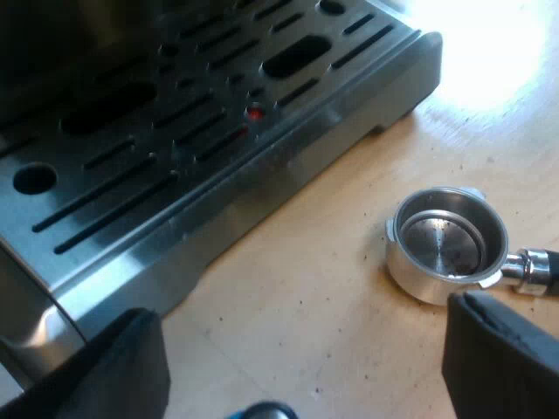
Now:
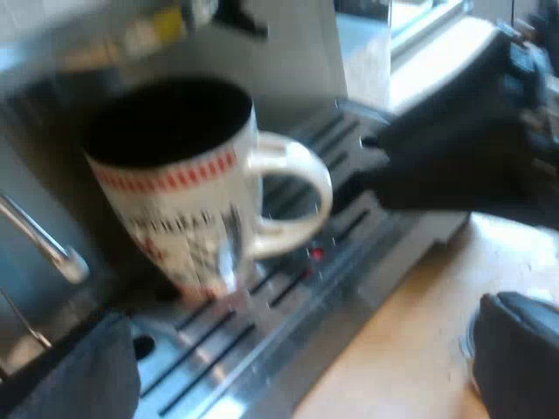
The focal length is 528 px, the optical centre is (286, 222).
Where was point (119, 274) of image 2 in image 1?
[22, 96]
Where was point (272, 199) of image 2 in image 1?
[213, 46]
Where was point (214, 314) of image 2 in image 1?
[132, 159]
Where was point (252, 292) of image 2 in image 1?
[180, 143]
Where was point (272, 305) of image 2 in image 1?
[200, 158]
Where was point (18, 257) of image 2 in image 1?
out of view
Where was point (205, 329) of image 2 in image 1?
[120, 173]
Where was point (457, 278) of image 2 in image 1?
[390, 168]
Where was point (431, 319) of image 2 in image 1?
[357, 203]
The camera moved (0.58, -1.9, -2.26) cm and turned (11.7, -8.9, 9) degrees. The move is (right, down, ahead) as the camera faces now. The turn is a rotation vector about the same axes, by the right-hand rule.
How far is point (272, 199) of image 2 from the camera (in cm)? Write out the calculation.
In image 1: (213, 46)
Lens distortion: small
Corrected for the turn = (213, 46) rotated by (-11.7, 8.9, -9) degrees = (280, 167)
Shift in y = 167 - 199 = -32 px
Pixels from centre = 167 - 222 = -55 px
Depth = (focal length × move down - pixels from centre × move ahead) / shift = (528 × (-1.9) - (-55) × (-2.26)) / (-32) = (-1003.2 - 124.3) / (-32) = -1127.5 / (-32) = 35.2 cm
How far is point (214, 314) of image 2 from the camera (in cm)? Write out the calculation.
In image 1: (132, 159)
Lens distortion: small
Corrected for the turn = (132, 159) rotated by (-11.7, 8.9, -9) degrees = (218, 285)
Shift in y = 285 - 314 = -29 px
Pixels from centre = 285 - 222 = 63 px
Depth = (focal length × move down - pixels from centre × move ahead) / shift = (528 × (-1.9) - 63 × (-2.26)) / (-29) = (-1003.2 - (-142.38)) / (-29) = -860.82 / (-29) = 29.7 cm
